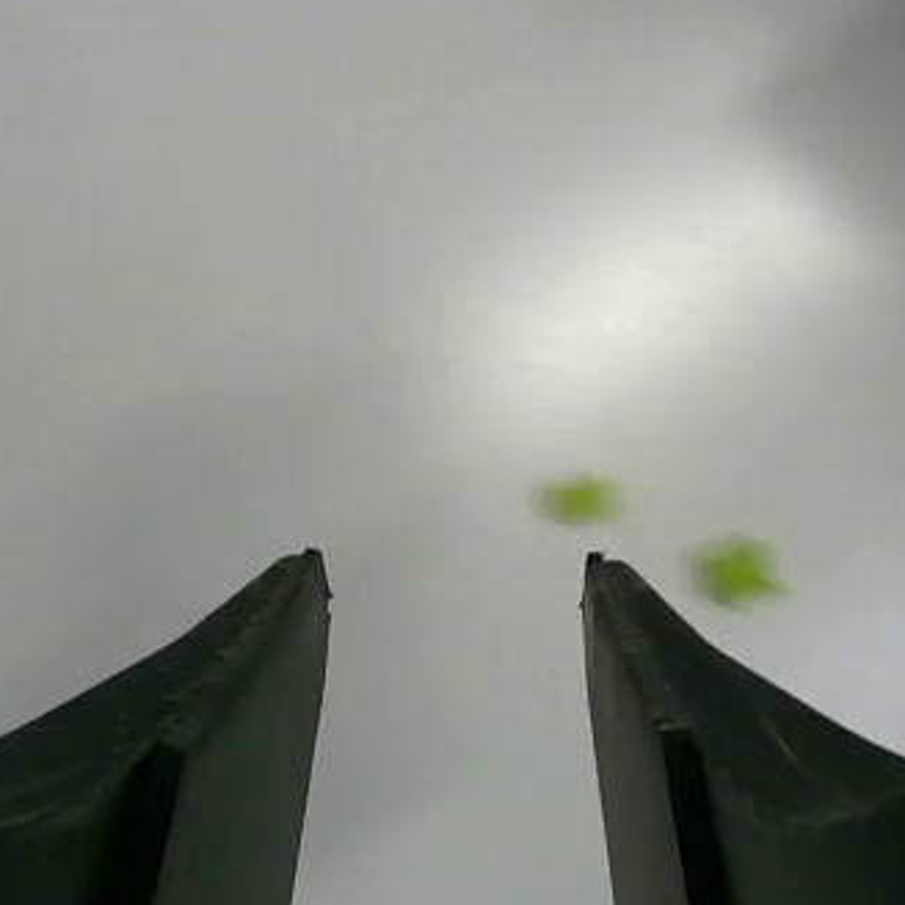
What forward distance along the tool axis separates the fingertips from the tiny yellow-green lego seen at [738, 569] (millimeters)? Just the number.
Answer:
97
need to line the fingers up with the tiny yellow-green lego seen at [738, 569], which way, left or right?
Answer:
right
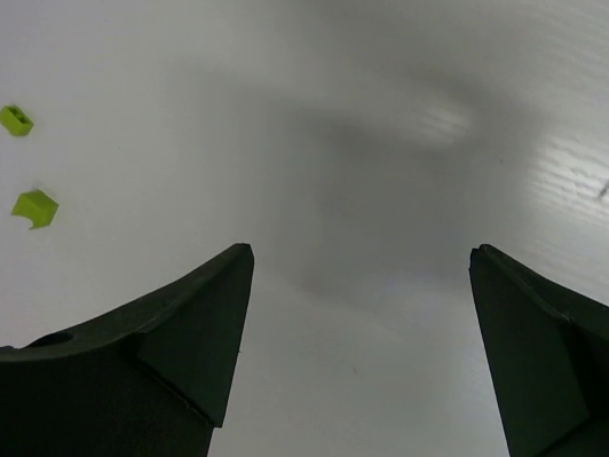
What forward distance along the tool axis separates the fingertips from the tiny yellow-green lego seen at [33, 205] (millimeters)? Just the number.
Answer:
81
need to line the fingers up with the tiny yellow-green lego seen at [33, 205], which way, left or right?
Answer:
left
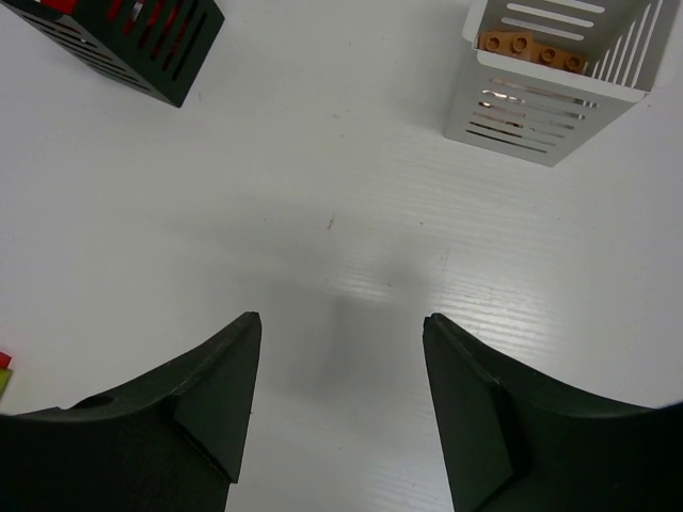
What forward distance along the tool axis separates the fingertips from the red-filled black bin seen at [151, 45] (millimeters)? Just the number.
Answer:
182
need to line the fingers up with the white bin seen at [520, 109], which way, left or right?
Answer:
right
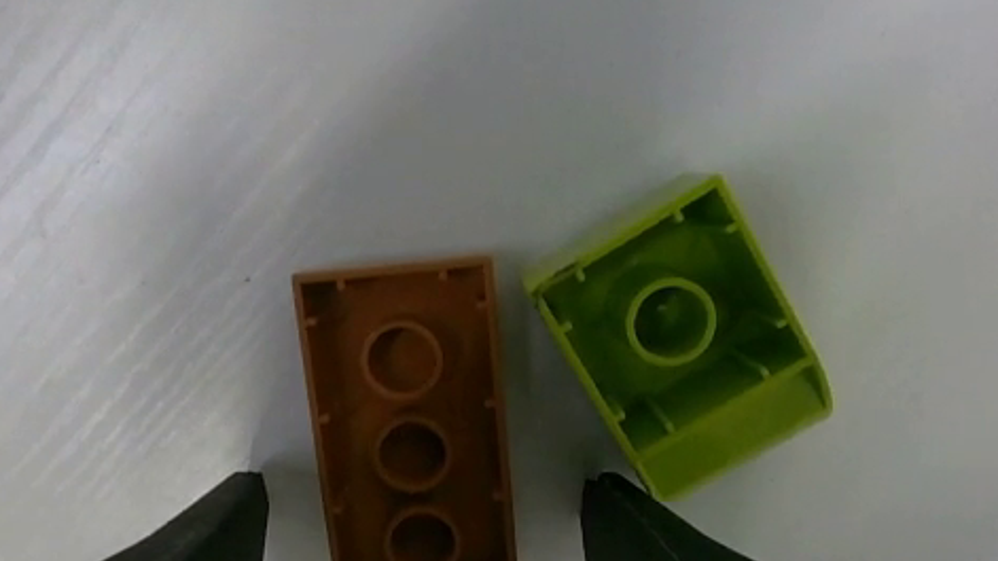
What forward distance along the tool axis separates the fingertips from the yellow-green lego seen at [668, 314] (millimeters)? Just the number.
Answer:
8
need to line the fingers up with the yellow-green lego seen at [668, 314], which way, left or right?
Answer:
right
